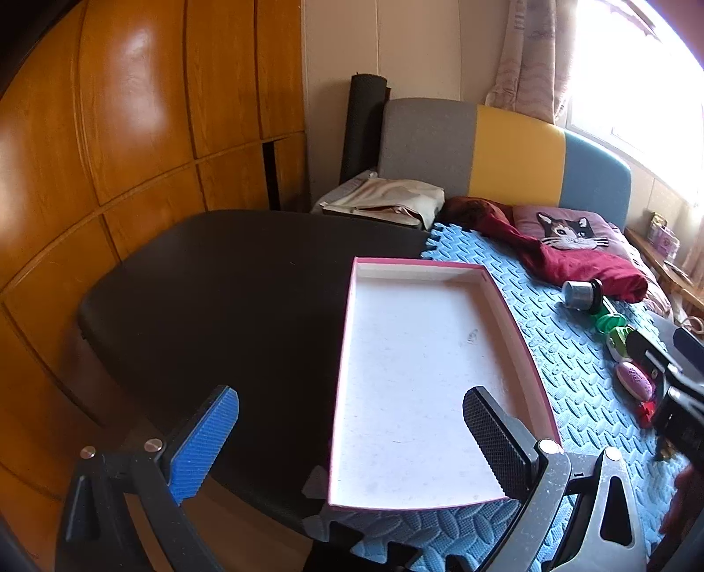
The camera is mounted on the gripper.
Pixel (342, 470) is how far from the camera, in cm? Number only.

18.3

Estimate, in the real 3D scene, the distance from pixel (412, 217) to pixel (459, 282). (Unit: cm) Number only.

31.1

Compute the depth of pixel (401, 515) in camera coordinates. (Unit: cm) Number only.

15.4

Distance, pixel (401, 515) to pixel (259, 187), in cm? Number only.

124.0

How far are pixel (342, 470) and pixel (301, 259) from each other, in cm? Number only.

35.3

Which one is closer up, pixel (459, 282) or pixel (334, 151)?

pixel (459, 282)

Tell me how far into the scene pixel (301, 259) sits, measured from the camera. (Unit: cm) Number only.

45.7

